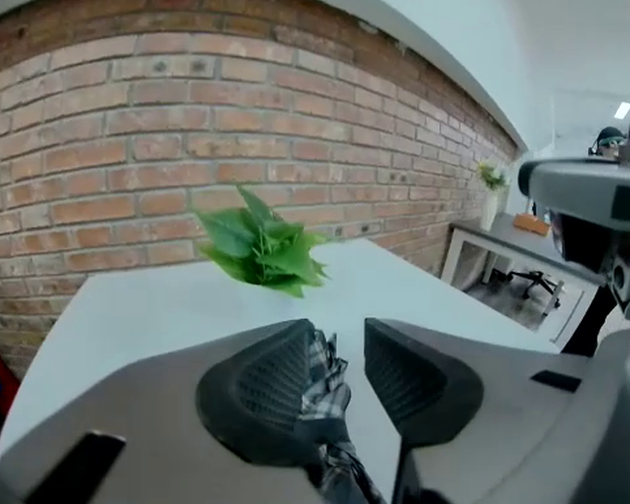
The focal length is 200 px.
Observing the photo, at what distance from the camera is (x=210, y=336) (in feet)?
1.007

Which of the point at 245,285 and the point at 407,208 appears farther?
the point at 407,208

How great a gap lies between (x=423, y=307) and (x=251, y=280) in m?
0.331

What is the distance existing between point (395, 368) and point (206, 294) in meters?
0.417

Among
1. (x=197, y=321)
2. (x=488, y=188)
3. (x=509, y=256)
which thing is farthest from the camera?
(x=488, y=188)

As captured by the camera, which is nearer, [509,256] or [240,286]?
[240,286]

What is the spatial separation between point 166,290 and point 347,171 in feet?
1.877

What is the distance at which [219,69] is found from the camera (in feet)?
1.048

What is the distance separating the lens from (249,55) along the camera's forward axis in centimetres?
32.5

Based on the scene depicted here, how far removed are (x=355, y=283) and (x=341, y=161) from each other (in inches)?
14.12

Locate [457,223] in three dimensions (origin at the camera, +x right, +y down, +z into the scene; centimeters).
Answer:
(78.2, -13.9, 91.8)

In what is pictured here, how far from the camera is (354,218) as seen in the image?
650 millimetres

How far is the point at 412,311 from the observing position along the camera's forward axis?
360mm

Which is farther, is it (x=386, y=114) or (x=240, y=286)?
(x=386, y=114)

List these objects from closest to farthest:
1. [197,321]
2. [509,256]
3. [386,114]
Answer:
[197,321] → [386,114] → [509,256]

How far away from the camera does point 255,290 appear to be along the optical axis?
422 mm

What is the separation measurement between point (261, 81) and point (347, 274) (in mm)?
523

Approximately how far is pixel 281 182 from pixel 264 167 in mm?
59

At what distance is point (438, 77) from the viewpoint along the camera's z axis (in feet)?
1.815

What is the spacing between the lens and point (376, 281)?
45.8cm

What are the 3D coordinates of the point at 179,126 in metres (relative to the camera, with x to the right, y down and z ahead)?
(-0.311, -0.267, 0.344)

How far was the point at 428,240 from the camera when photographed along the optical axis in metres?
0.918

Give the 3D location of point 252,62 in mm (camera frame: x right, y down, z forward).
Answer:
(-163, -441, 336)
